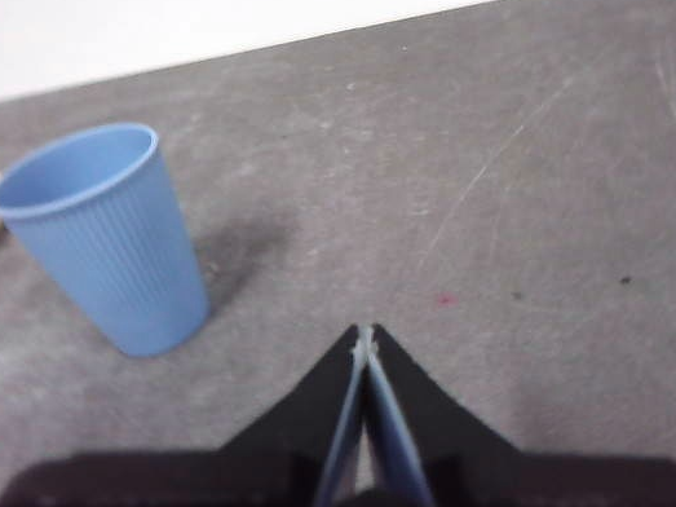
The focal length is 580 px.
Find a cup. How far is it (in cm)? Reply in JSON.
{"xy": [87, 202], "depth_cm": 25.6}
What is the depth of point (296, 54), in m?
0.699
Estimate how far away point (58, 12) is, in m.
0.735
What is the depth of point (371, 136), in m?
0.483
